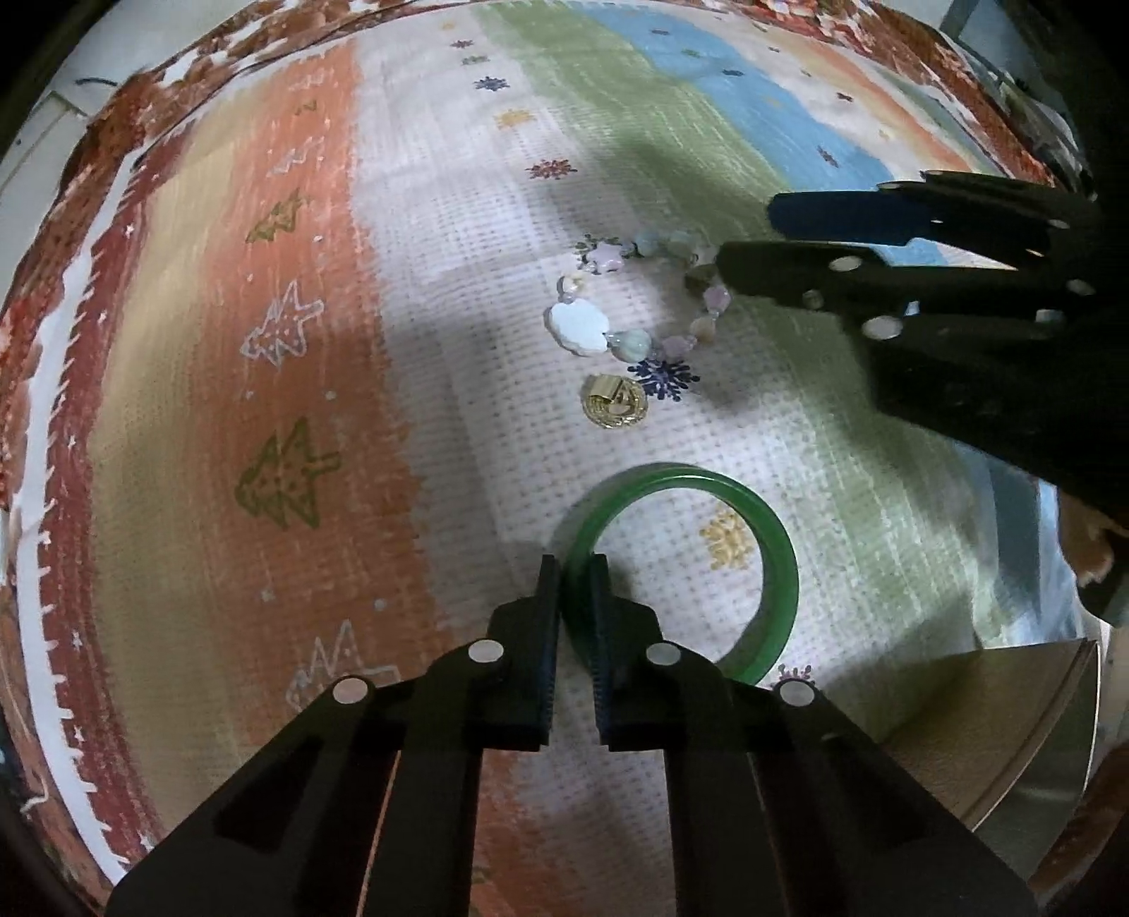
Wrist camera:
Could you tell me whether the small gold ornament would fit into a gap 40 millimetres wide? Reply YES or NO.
YES.
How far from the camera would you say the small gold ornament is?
Approximately 138 millimetres.
